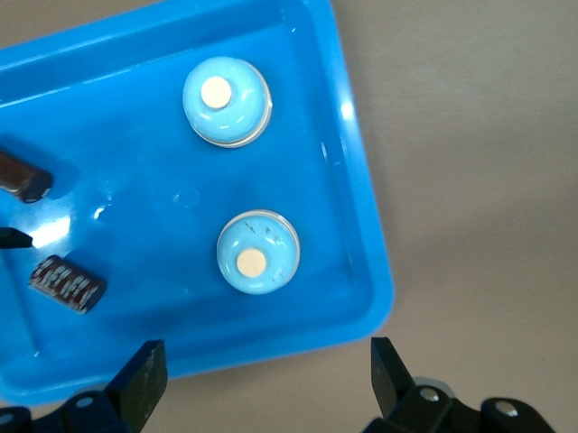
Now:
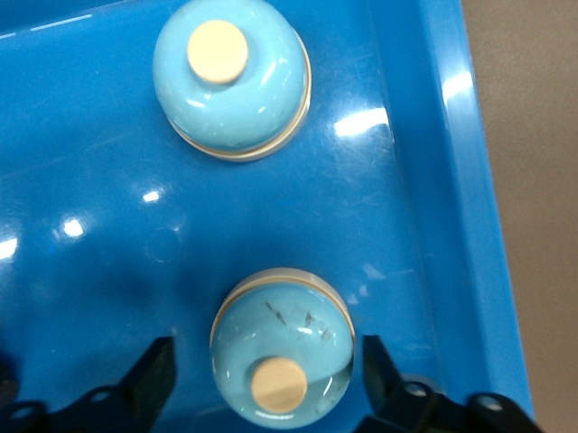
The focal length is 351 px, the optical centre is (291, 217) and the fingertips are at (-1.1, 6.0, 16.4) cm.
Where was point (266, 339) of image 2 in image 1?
[245, 240]
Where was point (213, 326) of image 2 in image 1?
[218, 240]
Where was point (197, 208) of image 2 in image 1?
[208, 174]
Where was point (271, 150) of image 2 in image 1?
[247, 141]
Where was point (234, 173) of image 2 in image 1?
[228, 154]
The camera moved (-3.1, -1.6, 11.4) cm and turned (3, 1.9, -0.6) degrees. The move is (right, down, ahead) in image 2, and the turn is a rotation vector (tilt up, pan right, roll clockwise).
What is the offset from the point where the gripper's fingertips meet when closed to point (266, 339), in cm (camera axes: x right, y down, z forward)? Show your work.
In image 1: (245, 240)
Lens distortion: small
With the camera's turn undone = (245, 240) rotated by (-3, -1.9, 0.6) degrees = (233, 258)
Shift in y = 258 − 339 = -81 px
Pixels from centre = 258 − 217 = 41 px
Depth = (focal length × move down − pixels from centre × move ahead) / shift = (351 × (-1.6) − 41 × 11.4) / (-81) = (-561.6 − 467.4) / (-81) = -1029 / (-81) = 12.7 cm
Right of the camera = (x − centre x) × depth / focal length = (266 − 291) × 12.7 / 351 = -0.9 cm
Down from the camera = (y − centre y) × depth / focal length = (339 − 217) × 12.7 / 351 = 4.4 cm
Offset = (right, down, depth) − fingertips = (-0.9, 4.4, 12.7) − (-1.1, 6.0, 16.4) = (0.2, -1.6, -3.7) cm
Is that point where the fingertips would close? no
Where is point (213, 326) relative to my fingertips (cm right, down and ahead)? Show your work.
In image 1: (218, 240)
Lens distortion: small
With the camera's turn undone = (218, 240) rotated by (-3, -1.9, 0.6) degrees = (205, 258)
Shift in y = 258 − 326 = -68 px
Pixels from centre = 258 − 217 = 41 px
Depth = (focal length × move down − pixels from centre × move ahead) / shift = (351 × (-1.6) − 41 × 11.4) / (-68) = (-561.6 − 467.4) / (-68) = -1029 / (-68) = 15.1 cm
Right of the camera = (x − centre x) × depth / focal length = (213 − 291) × 15.1 / 351 = -3.4 cm
Down from the camera = (y − centre y) × depth / focal length = (326 − 217) × 15.1 / 351 = 4.7 cm
Offset = (right, down, depth) − fingertips = (-3.4, 4.7, 15.1) − (-1.1, 6.0, 16.4) = (-2.3, -1.3, -1.3) cm
Is that point where the fingertips would close? maybe
